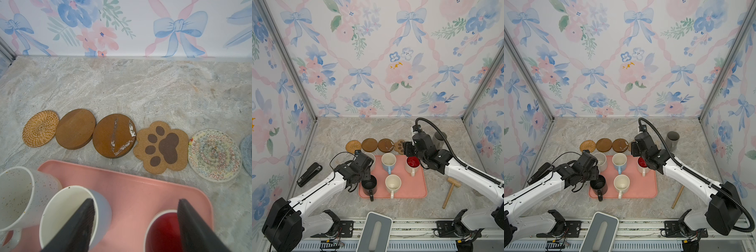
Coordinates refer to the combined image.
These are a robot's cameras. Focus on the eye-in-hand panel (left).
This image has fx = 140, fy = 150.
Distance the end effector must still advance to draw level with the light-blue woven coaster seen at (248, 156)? Around 17 cm forward.
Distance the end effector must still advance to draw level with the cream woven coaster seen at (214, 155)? Around 18 cm forward.
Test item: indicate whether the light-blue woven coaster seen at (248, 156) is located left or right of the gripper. Confirmed: right.
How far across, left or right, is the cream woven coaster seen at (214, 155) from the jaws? 16 cm to the right, roughly.
